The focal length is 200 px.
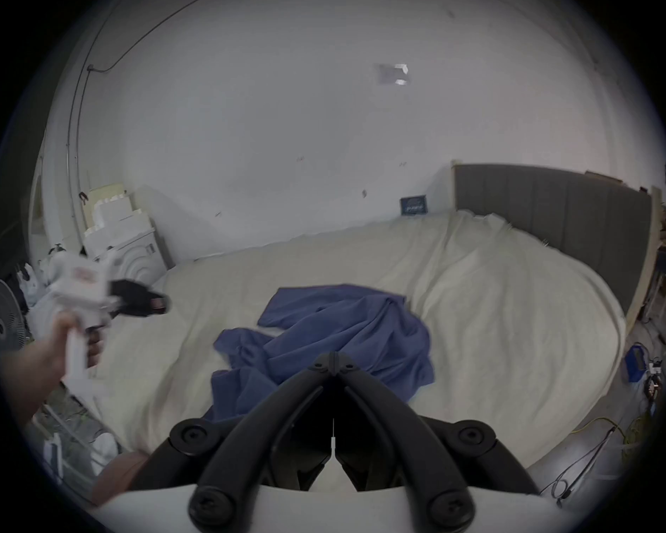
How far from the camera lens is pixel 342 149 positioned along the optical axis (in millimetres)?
1057

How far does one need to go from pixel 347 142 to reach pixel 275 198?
1.818ft

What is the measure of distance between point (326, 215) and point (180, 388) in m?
1.13

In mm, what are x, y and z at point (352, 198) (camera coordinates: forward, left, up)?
(1178, -118, 413)

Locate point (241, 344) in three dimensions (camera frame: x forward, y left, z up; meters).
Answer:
(0.388, 0.199, -0.170)

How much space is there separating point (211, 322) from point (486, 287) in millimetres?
738

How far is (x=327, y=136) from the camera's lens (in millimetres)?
1026

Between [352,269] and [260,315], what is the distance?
307 mm

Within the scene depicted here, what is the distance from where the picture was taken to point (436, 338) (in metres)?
0.32

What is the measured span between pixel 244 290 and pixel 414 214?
1.09 meters

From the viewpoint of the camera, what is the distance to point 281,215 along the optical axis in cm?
121.6

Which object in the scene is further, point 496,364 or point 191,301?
point 191,301

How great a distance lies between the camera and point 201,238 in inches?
50.20

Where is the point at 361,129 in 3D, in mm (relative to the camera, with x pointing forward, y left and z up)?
(1006, -166, 812)

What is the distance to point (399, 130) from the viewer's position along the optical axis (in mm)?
998

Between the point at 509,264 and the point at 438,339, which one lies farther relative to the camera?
the point at 509,264

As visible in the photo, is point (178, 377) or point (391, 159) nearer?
point (178, 377)

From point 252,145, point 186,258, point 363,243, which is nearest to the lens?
point 363,243

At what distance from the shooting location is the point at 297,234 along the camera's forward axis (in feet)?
4.16

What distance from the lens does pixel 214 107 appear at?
0.90 m

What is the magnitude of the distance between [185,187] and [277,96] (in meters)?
0.89

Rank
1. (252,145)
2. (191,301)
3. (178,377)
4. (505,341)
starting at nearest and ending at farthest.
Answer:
(505,341)
(178,377)
(191,301)
(252,145)

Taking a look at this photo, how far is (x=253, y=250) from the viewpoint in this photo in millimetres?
1077
